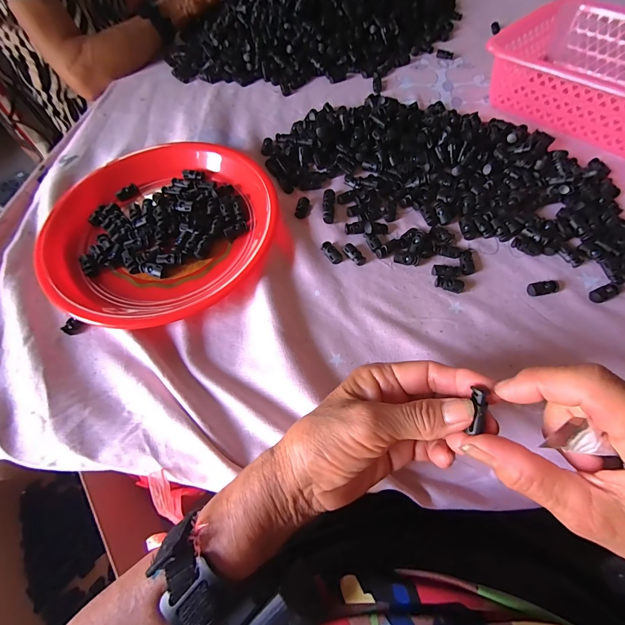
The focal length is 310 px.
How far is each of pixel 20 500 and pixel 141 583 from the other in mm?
756

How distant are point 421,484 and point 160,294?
0.302 meters

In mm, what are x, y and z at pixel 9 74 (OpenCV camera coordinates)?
(-631, -497, 659)

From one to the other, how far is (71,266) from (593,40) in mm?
761

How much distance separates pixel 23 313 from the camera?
0.321 metres

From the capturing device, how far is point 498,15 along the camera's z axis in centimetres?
56.0

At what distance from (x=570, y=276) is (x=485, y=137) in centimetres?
20.0

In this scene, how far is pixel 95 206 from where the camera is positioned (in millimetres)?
381

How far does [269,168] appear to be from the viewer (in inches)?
16.25

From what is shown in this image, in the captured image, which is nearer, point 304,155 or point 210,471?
point 210,471

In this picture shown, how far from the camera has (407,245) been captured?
1.131 ft

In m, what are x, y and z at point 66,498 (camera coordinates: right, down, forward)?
(-0.516, 0.390, 0.674)

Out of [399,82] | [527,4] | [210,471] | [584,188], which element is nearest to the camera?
[210,471]

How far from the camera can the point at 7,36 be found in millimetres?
571

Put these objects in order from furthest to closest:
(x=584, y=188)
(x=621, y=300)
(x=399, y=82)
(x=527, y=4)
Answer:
(x=527, y=4) → (x=399, y=82) → (x=584, y=188) → (x=621, y=300)

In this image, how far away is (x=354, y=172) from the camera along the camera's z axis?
406mm

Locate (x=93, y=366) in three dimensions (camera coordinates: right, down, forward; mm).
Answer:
(-208, 51, 303)

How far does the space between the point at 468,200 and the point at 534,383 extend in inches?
10.86

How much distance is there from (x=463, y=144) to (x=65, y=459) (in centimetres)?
54.8

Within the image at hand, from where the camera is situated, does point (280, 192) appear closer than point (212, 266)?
No

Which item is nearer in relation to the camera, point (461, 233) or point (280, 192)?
point (461, 233)

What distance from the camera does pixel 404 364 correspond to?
21.4 cm

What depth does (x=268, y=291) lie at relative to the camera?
1.038 feet
